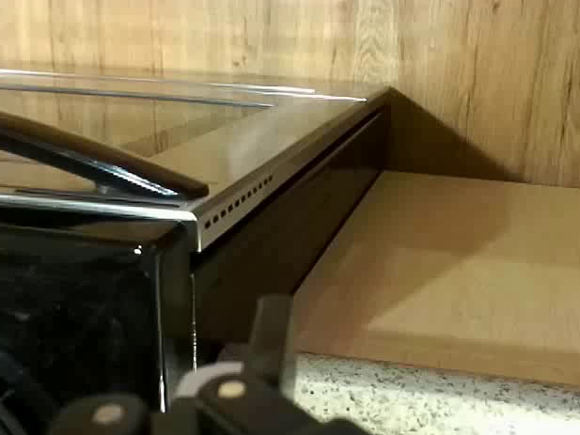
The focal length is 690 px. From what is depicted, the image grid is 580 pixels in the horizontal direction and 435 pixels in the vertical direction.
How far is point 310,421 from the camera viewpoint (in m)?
0.101

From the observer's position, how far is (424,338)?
0.521 m

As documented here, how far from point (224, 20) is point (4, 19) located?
1.202ft

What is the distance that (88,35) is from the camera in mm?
1132

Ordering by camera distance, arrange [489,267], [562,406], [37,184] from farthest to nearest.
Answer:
[489,267], [37,184], [562,406]

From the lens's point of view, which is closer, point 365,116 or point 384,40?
point 365,116

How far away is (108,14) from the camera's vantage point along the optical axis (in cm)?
111.4

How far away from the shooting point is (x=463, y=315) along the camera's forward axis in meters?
0.572

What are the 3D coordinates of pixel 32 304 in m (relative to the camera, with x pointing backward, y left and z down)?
(-0.395, 0.141, 0.049)

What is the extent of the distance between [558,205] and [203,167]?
1.869ft

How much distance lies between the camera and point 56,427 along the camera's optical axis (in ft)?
0.350

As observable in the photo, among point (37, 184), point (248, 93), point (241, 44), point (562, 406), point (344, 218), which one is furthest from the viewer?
point (241, 44)

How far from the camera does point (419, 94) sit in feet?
3.309

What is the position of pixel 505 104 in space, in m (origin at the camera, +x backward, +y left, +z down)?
(-0.977, -0.310, -0.162)

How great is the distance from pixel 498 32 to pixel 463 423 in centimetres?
70.2

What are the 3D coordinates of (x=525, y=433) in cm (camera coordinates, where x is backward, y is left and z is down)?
(-38.7, -13.8, 12.7)

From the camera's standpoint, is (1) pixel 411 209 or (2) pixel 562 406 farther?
(1) pixel 411 209

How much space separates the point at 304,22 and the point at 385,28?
0.121 m

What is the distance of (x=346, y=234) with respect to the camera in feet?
2.527

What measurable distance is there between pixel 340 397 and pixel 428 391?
5.3 centimetres

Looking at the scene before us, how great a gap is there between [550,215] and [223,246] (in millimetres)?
537

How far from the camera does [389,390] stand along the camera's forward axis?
0.405 meters

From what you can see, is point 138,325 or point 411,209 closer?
point 138,325
